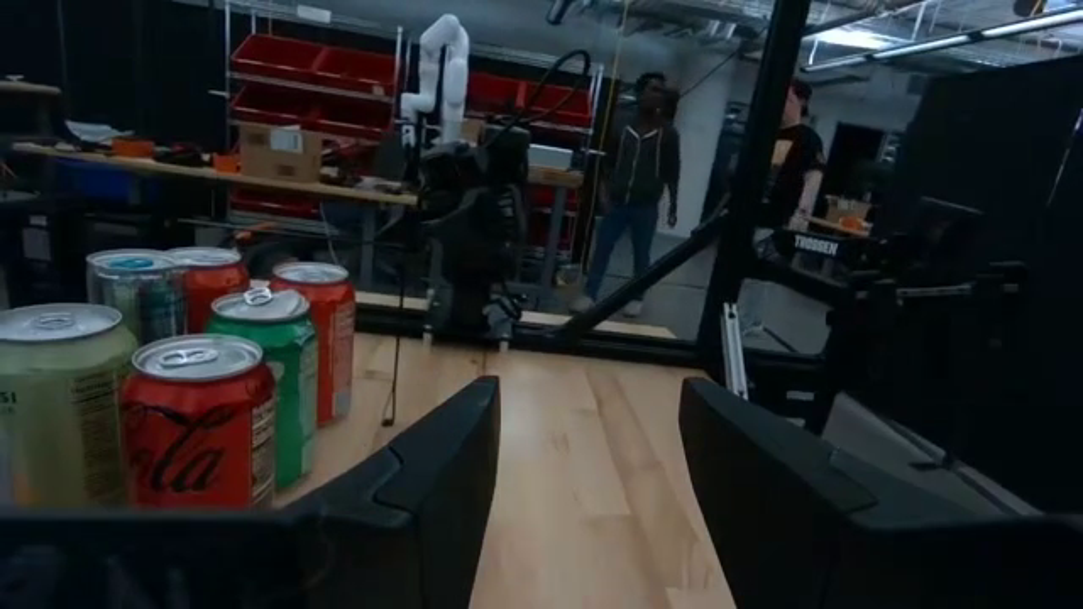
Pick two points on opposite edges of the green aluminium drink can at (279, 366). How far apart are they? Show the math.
Physical span ≈ 10.8 cm
Edges: (246, 291), (314, 443)
Span in the image = √((314 - 246)² + (443 - 291)²) = 167 px
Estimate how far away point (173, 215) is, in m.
2.64
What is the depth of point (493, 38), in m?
4.10
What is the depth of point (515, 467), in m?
0.51
